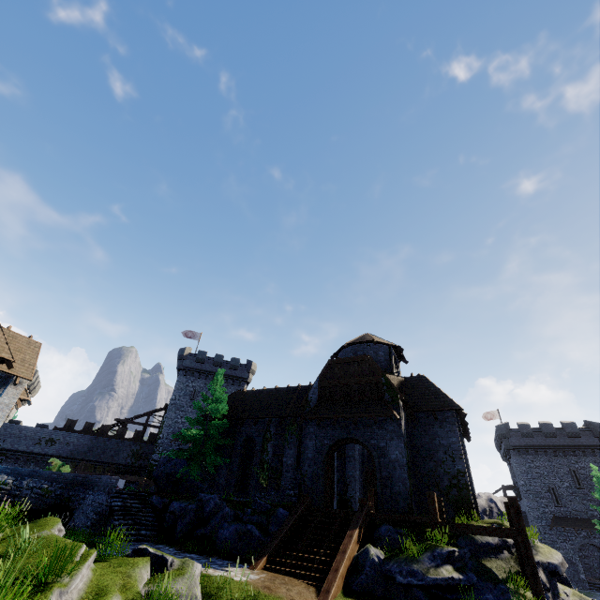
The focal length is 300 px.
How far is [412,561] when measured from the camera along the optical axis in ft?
34.1

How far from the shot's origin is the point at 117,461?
3734cm

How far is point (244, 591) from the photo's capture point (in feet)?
26.6

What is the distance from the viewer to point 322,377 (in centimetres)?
2136

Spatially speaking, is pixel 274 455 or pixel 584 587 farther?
pixel 584 587

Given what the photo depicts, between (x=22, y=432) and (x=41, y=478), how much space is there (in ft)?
81.6

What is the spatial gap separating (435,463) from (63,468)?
24.1 meters

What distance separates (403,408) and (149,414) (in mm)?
37333

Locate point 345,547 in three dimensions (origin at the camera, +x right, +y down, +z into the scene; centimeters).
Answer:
(171, 929, 1128)

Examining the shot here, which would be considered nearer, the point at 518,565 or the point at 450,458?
the point at 518,565

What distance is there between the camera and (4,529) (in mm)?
7043

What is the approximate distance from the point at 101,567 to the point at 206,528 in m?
8.50

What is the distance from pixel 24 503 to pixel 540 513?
51980mm

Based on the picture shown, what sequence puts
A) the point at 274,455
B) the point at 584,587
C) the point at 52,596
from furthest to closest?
the point at 584,587 > the point at 274,455 > the point at 52,596

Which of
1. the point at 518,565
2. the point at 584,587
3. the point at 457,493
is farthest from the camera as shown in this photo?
the point at 584,587

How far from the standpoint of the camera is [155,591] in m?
6.95

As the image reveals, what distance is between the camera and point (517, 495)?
4203 cm

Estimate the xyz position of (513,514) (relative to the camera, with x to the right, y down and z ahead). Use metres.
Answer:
(8.15, 8.19, 11.47)

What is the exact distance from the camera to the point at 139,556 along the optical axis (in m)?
8.79

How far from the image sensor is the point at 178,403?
41.4m

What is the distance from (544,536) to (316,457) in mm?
38357

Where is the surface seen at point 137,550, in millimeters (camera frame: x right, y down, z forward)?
(-4820, 7432, 8891)

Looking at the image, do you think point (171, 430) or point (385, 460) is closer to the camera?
point (385, 460)
